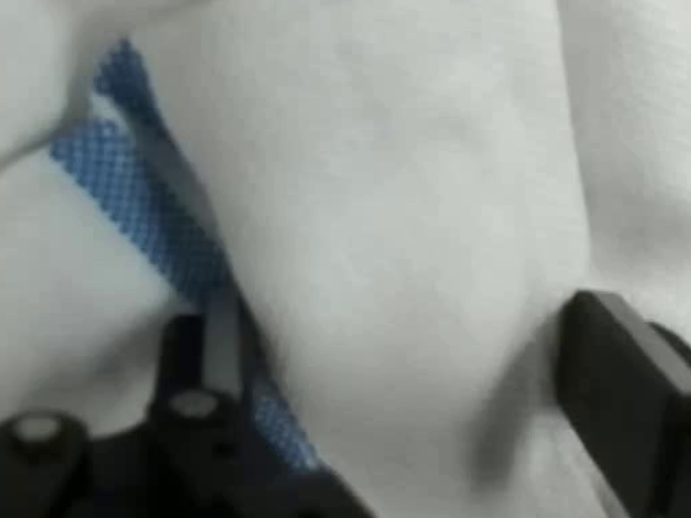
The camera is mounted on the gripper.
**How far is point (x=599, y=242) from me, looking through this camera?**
Somewhere near 16.1 centimetres.

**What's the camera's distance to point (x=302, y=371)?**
Close to 14.7 centimetres.

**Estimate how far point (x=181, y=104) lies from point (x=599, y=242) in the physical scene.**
roughly 7.0 centimetres

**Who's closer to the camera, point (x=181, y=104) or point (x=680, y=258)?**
Looks like point (x=181, y=104).

